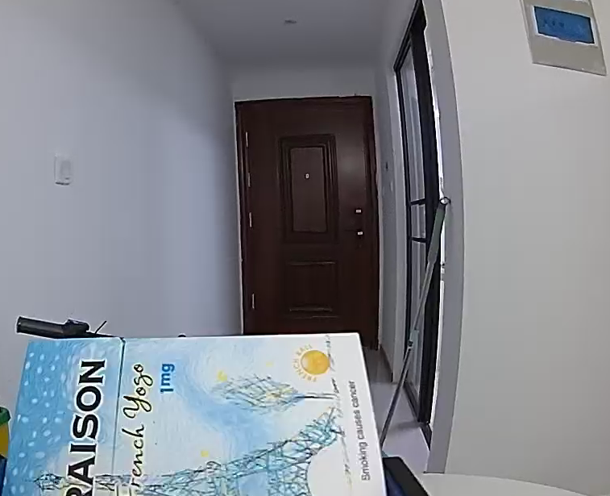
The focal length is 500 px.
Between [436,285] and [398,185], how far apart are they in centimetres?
103.0

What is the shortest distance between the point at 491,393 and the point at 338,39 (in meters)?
2.827

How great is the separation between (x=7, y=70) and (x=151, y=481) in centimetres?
137.2

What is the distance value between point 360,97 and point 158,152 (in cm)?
240.6

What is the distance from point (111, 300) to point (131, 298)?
0.600ft

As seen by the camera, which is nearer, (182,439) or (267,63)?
(182,439)

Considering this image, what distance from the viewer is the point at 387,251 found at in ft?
12.945

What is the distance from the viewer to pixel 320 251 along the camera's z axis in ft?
14.141

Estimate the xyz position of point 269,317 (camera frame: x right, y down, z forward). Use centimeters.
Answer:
(-31.3, 61.4, 437.5)

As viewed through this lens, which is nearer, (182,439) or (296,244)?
(182,439)

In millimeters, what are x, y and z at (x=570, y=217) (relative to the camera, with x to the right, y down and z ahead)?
(936, -138, 1554)

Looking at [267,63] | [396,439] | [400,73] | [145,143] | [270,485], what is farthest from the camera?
[267,63]

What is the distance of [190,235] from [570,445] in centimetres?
222.6

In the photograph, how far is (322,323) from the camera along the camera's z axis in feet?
14.279

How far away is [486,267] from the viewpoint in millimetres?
1587

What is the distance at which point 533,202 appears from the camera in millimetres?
1564

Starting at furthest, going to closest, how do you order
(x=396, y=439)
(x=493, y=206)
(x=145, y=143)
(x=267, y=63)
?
1. (x=267, y=63)
2. (x=396, y=439)
3. (x=145, y=143)
4. (x=493, y=206)

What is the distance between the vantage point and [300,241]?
4320 mm

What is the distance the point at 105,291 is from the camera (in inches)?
66.38

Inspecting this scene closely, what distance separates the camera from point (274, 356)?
0.119 metres

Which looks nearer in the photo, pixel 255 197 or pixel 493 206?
pixel 493 206

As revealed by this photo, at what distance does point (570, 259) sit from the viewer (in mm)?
1559

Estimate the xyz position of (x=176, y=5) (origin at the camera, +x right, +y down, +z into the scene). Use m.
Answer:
(-0.675, -1.482, 2.666)
